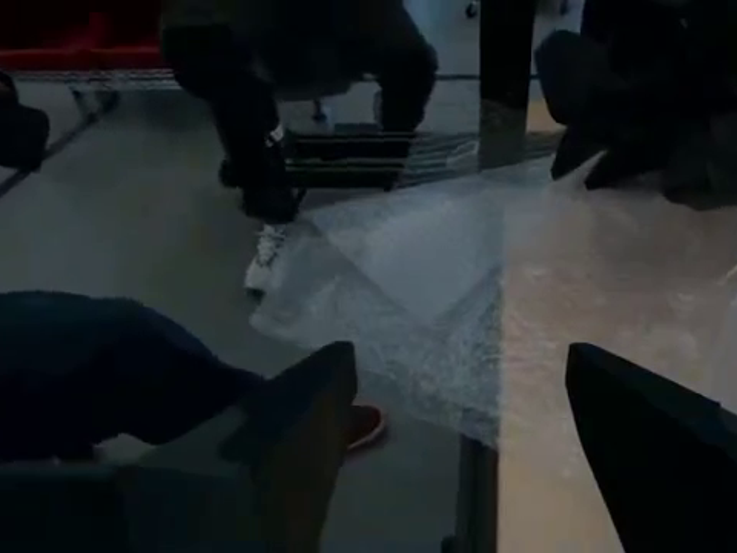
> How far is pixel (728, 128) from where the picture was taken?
0.30 m
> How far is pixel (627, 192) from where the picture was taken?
0.41 m
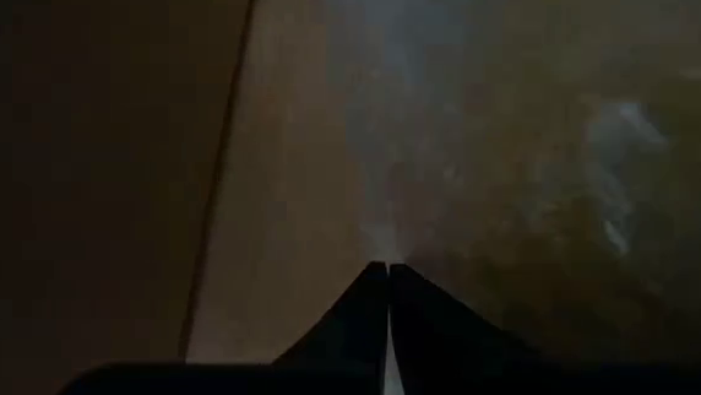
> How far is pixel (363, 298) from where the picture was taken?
0.08 m
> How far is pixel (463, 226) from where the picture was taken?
0.13 m
